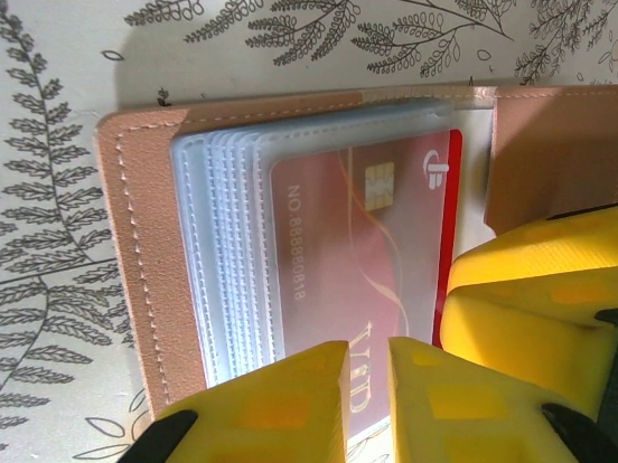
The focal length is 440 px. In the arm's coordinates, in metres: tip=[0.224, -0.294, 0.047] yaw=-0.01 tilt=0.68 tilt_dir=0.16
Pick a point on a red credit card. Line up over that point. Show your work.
Red credit card: at (361, 210)
Going straight down, the gripper lands at: (336, 333)
Offset right in the picture ≈ 0.008 m
Offset up in the picture ≈ 0.029 m
Picture right, in the arm's axes = (cos(yaw), sin(yaw)) = (cos(-0.01), sin(-0.01)) = (1.000, -0.010)
Picture up, in the arm's axes = (-sin(yaw), cos(yaw)) = (0.010, 1.000)
Move = offset right × picture right + offset up × picture up = 0.008 × (1.000, -0.010) + 0.029 × (0.010, 1.000) = (0.008, 0.029) m
Goal = tip + move = (0.224, -0.294) + (0.008, 0.029) = (0.232, -0.265) m
Length of the move = √(0.008² + 0.029²) = 0.030 m
Lined up before moving (within 0.02 m)? 0.030 ≥ 0.02, so no
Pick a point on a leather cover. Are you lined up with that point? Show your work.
Leather cover: at (562, 141)
Going straight down, the gripper lands at: (336, 333)
Offset right in the picture ≈ 0.088 m
Offset up in the picture ≈ 0.034 m
Picture right, in the arm's axes = (cos(yaw), sin(yaw)) = (cos(-0.01), sin(-0.01)) = (1.000, -0.010)
Picture up, in the arm's axes = (-sin(yaw), cos(yaw)) = (0.010, 1.000)
Move = offset right × picture right + offset up × picture up = 0.088 × (1.000, -0.010) + 0.034 × (0.010, 1.000) = (0.088, 0.033) m
Goal = tip + move = (0.224, -0.294) + (0.088, 0.033) = (0.312, -0.261) m
Length of the move = √(0.088² + 0.033²) = 0.094 m
Lined up (within 0.02 m)? 0.094 ≥ 0.02, so no
